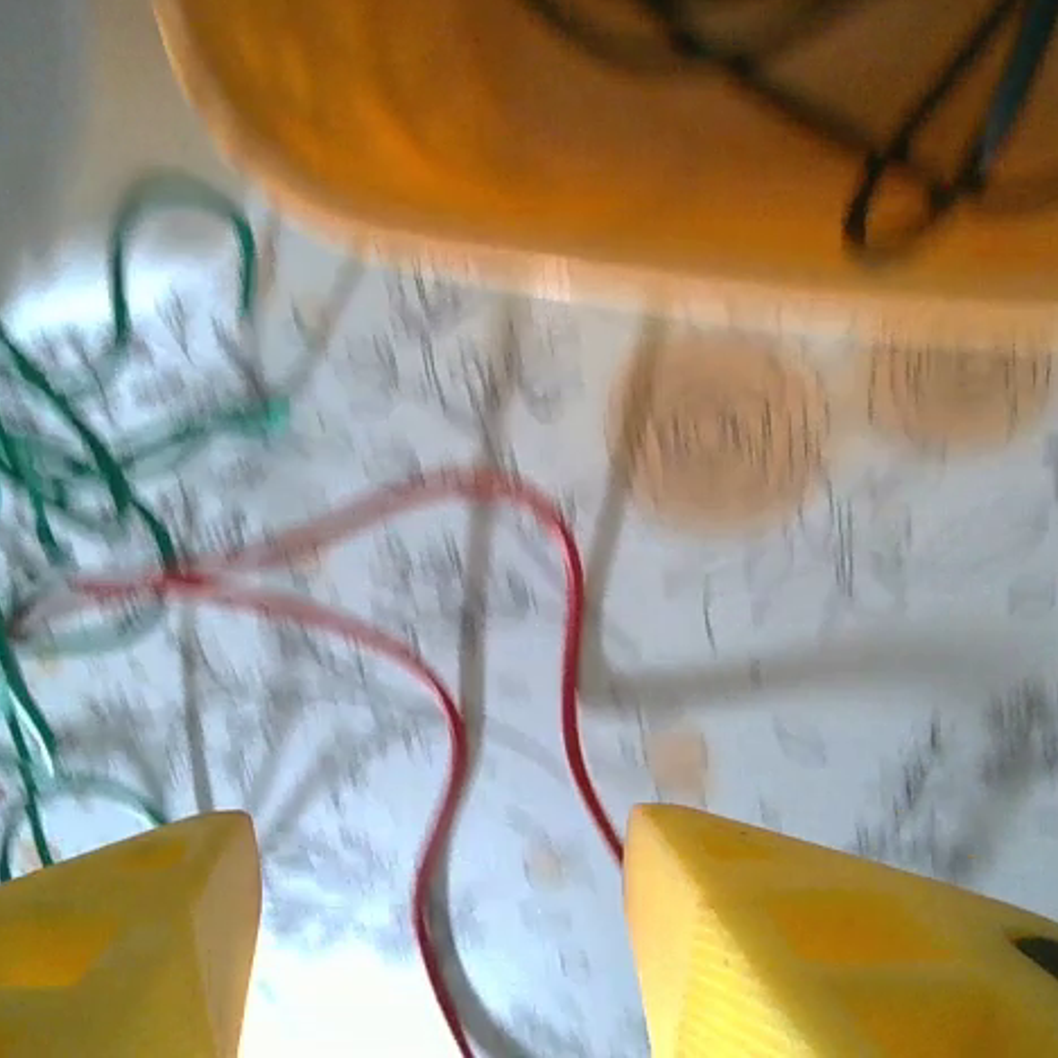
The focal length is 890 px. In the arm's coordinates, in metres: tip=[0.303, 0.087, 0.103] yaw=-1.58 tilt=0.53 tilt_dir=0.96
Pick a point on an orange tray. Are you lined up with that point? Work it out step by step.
Orange tray: pixel (448, 152)
Going straight down, the gripper lands at: (638, 626)
Offset right in the image: about -0.030 m
Offset up in the image: about 0.089 m
Image right, in the arm's axes = (cos(yaw), sin(yaw)) = (cos(-1.58), sin(-1.58)) = (-0.009, -1.000)
Image up, in the arm's axes = (-sin(yaw), cos(yaw)) = (1.000, -0.009)
Move = offset right * image right + offset up * image up = -0.030 * (-0.009, -1.000) + 0.089 * (1.000, -0.009) = (0.089, 0.029) m
Goal = tip + move = (0.303, 0.087) + (0.089, 0.029) = (0.392, 0.116) m
Distance to move = sqrt(0.089^2 + 0.029^2) = 0.094 m
Lined up (within 0.02 m)? 0.094 >= 0.02, so no
